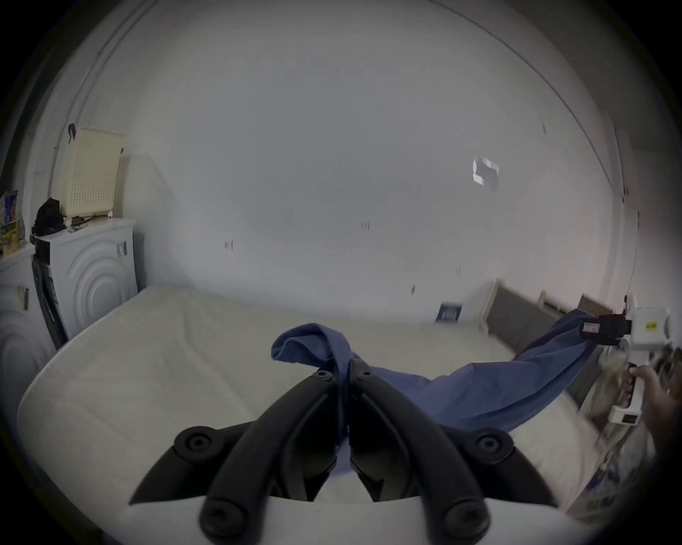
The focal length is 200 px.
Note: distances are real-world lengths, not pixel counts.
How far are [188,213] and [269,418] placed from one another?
114.9 cm

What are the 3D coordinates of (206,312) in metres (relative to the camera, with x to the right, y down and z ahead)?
(-0.557, 0.160, 0.705)

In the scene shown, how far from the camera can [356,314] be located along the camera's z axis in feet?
3.401

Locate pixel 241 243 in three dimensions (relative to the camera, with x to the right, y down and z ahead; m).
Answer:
(-0.481, -0.145, 0.895)

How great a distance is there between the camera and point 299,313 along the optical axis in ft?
2.980

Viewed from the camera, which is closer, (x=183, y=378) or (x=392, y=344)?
(x=183, y=378)

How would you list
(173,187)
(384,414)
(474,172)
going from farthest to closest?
1. (474,172)
2. (173,187)
3. (384,414)

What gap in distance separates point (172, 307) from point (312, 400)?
90.0cm

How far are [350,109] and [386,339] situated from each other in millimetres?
1092

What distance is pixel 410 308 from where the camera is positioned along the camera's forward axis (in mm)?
1064

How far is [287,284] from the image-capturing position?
96.5 cm

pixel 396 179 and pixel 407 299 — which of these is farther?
pixel 407 299

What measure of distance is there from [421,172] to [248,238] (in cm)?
90.7

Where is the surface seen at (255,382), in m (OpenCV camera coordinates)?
(-0.230, 0.296, 0.464)

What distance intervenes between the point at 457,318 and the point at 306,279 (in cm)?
95.8

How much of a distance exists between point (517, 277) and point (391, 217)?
3.563 ft

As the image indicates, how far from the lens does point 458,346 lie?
83.4 cm

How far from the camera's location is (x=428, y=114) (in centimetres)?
79.0

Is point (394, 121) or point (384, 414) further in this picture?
point (394, 121)

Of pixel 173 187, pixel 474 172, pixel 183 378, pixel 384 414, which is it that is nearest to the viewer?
pixel 384 414

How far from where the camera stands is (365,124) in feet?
2.599

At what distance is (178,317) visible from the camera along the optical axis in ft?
1.986

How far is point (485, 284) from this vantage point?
108.4 centimetres
